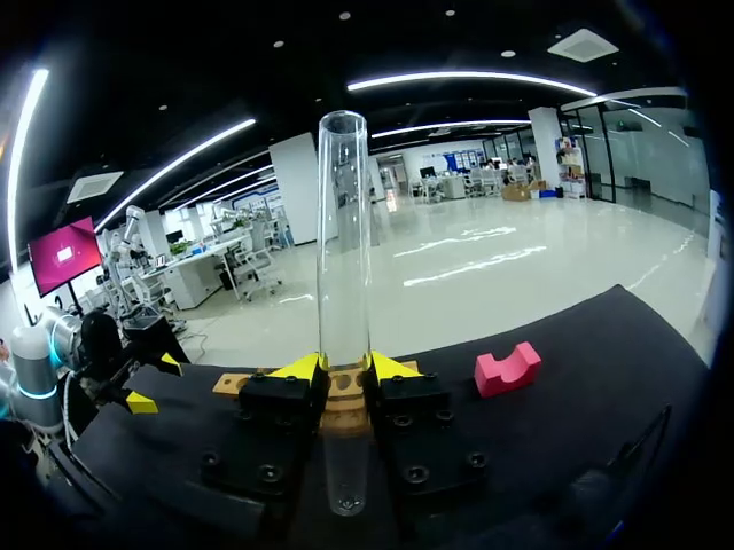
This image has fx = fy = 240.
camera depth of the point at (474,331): 1.5 m
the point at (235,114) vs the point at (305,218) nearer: The point at (235,114)
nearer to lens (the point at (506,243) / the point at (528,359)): The point at (528,359)
